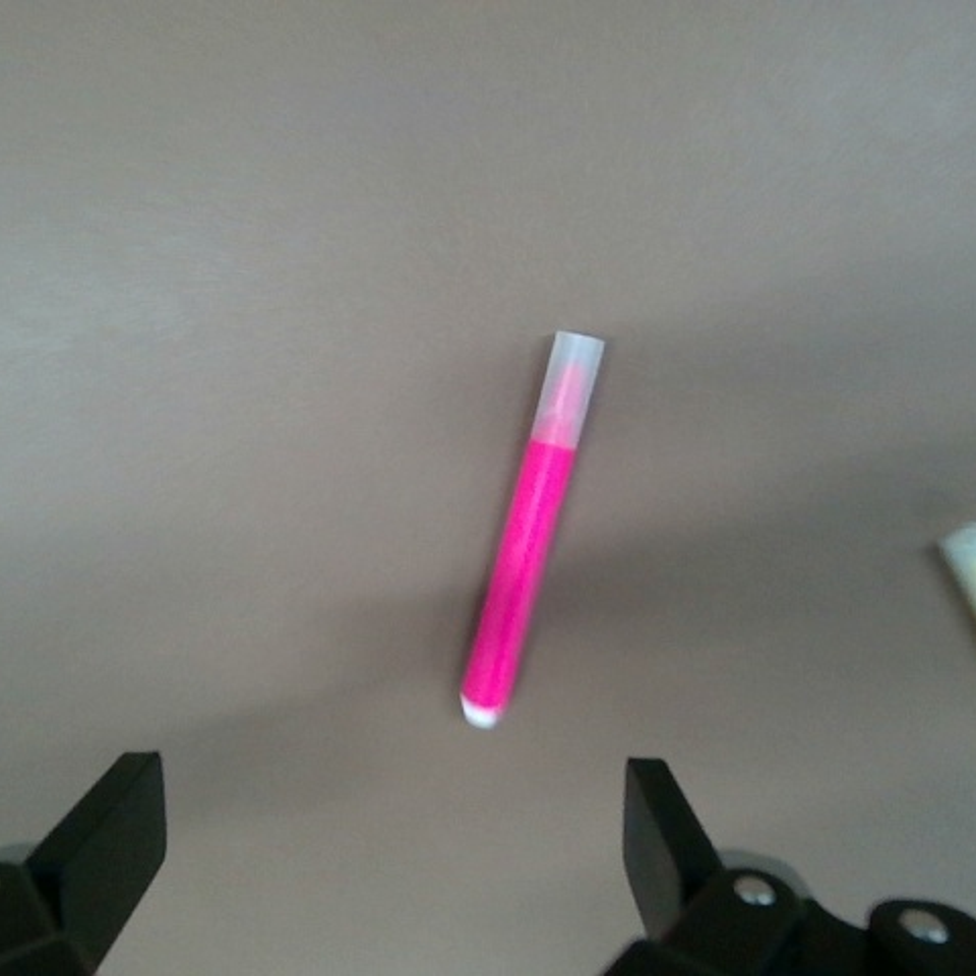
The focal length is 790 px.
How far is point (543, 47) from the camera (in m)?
0.24
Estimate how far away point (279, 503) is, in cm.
26.6
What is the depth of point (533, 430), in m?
0.26
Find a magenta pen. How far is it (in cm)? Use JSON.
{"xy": [574, 360], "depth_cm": 25.4}
